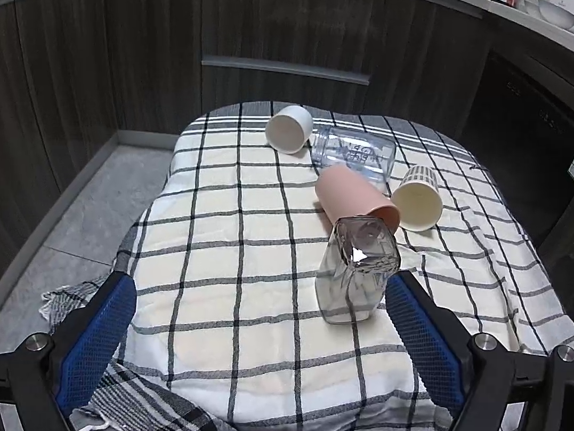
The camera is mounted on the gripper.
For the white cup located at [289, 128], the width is 0.07 m.
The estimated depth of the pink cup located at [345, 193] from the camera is 0.38 m.
